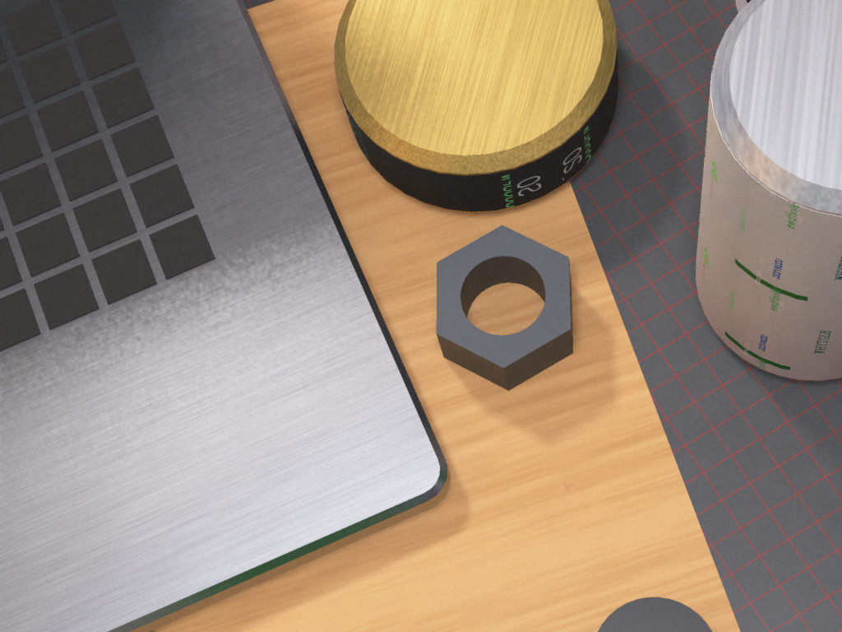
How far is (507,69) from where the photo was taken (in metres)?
0.498

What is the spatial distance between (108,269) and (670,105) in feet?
0.591

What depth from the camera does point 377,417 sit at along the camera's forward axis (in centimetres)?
48.8

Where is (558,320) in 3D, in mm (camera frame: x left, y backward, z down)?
(-39, -483, 1)

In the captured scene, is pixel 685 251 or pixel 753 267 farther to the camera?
pixel 685 251

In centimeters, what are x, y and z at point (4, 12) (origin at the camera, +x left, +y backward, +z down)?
(13.6, -55.4, -9.9)

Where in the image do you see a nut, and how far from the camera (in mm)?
(489, 270), 500 mm

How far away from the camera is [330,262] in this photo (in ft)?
1.664

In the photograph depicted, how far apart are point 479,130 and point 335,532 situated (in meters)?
0.123

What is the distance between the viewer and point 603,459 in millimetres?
488

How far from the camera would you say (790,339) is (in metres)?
0.458

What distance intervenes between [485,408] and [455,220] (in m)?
0.062

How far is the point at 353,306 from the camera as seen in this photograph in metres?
0.501

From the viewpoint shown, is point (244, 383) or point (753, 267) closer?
point (753, 267)

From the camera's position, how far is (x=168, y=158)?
20.70 inches

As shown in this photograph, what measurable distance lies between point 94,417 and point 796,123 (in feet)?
0.742

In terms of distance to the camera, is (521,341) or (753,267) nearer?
(753,267)

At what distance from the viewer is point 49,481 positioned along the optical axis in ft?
1.616
